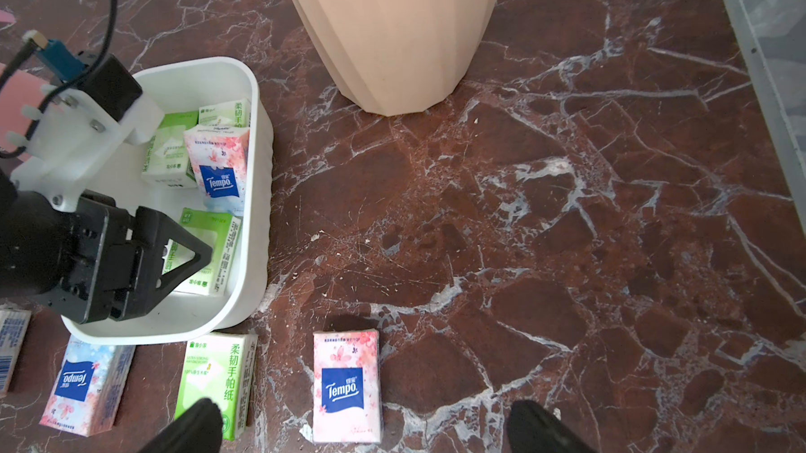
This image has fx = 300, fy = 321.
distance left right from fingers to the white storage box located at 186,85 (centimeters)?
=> left by 19
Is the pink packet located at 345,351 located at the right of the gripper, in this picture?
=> No
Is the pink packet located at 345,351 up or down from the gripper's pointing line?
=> down
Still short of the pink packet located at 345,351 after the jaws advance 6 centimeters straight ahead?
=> Yes
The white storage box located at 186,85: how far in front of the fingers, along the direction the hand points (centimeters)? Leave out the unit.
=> 28
